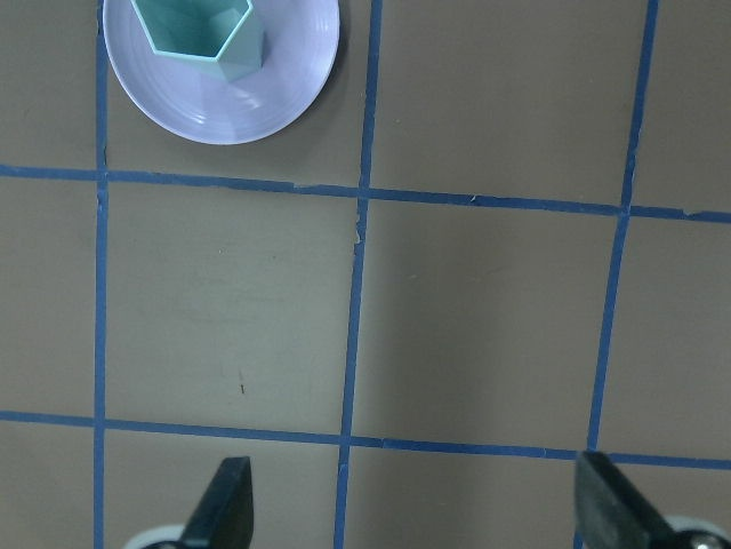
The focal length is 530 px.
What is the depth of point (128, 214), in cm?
49.5
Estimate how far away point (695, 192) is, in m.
0.486
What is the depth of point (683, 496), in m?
0.525
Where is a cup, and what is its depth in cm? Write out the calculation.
Pixel: (211, 34)
Edges: (149, 40), (262, 40)
Size in the image = 262 - 149 = 113 px
Real size ~ 9.0 cm
Depth = focal length * real size / size in the image = 530 * 9.0 / 113 = 42.2 cm
